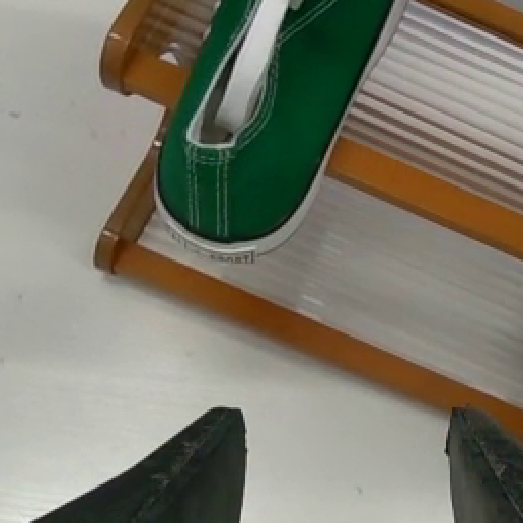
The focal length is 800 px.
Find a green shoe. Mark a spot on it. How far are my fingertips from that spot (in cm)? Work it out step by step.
Where the fingertips would meet: at (345, 420), depth ≈ 14.9 cm
Green shoe: at (282, 39), depth ≈ 34.1 cm
Forward = object depth − fingertip depth = 34.1 − 14.9 = 19.2 cm
Right of the fingertips ≈ -3.5 cm
Down from the fingertips ≈ -14.3 cm
Total distance = √(forward² + right² + down²) = √(19.2² + (-3.5)² + (-14.3)²) = 24.2 cm
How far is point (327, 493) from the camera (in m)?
0.487
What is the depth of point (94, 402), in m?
0.478
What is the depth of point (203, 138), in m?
0.325
